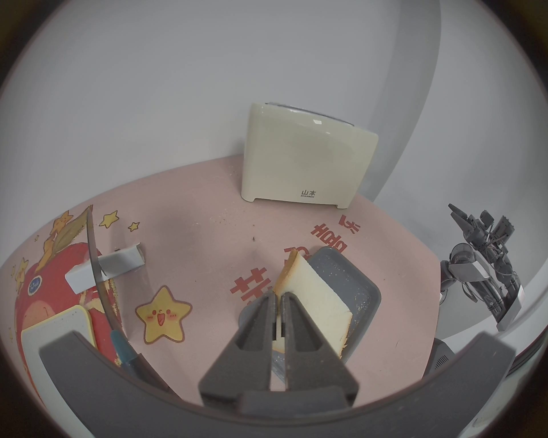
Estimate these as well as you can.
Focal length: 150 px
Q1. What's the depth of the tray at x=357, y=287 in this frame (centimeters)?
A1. approx. 17.9 cm

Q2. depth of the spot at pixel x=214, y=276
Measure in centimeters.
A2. approx. 16.4 cm

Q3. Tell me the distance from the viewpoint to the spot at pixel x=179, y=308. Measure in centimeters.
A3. approx. 12.8 cm

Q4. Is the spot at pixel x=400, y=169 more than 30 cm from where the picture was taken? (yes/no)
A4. yes

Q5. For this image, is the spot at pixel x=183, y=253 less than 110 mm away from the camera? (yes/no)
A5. no

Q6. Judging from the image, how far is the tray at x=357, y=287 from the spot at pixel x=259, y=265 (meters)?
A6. approx. 0.137 m

